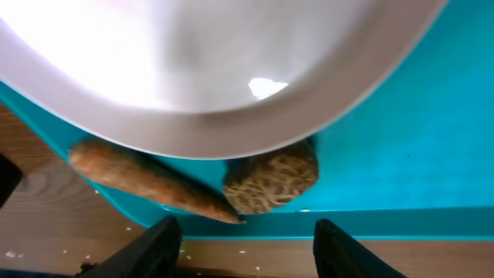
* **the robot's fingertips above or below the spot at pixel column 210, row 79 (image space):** below
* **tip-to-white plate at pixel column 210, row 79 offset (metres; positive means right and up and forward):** -0.017, 0.046, 0.046
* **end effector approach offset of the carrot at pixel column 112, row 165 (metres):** 0.056
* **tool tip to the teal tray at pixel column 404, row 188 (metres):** 0.115
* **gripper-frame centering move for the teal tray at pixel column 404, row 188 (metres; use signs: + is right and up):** 0.098, -0.024
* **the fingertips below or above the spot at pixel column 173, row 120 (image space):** below
